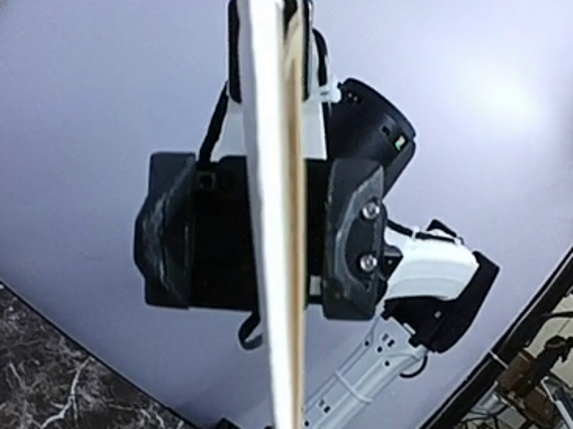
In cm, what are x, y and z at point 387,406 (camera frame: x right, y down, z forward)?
(16.8, 31.5, 83.4)

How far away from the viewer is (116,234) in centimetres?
79.5

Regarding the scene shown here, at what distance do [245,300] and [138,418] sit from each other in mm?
556

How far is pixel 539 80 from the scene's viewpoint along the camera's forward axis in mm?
750

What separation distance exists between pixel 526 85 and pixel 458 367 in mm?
462

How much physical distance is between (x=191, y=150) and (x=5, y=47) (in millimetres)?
360

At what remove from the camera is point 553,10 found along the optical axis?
0.732 m

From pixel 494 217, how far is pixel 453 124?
157 millimetres

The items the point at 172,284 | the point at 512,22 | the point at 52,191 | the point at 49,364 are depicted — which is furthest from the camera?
the point at 52,191

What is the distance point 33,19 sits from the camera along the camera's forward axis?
749 mm

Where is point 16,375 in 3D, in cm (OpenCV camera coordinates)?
(-33.7, 19.9, 59.0)

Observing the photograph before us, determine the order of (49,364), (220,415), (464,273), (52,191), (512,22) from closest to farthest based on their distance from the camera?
(464,273) < (49,364) < (512,22) < (52,191) < (220,415)

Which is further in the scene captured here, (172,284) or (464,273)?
(464,273)

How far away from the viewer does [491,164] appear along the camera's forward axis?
0.772m

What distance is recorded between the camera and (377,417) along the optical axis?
2.747 ft

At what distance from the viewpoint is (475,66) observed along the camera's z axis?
2.462 ft

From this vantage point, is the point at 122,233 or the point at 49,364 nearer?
the point at 49,364

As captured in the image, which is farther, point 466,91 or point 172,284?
point 466,91

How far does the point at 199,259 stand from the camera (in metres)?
0.234

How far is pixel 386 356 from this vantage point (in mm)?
575

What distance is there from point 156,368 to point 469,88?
0.656m

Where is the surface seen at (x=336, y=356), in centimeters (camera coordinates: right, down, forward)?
(7.9, 22.3, 82.2)

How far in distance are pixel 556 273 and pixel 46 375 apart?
0.776m
